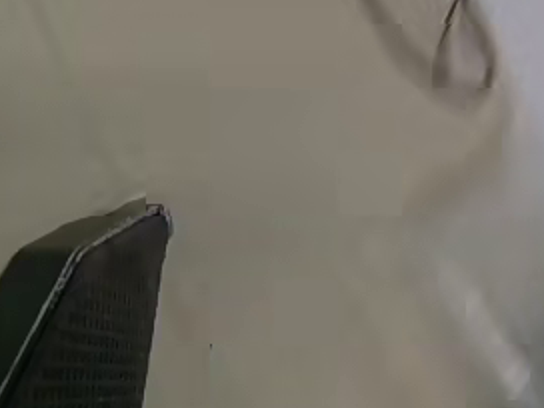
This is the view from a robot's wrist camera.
* **the surface at (423, 85) camera depth:** 0.483 meters
* **the surface at (491, 125) camera depth:** 0.519 meters
* **the surface at (389, 95) camera depth:** 0.449 meters
* **the surface at (107, 165) camera depth:** 0.285 meters
* **the surface at (373, 325) camera depth:** 0.341 meters
* **the surface at (383, 57) camera depth:** 0.464 meters
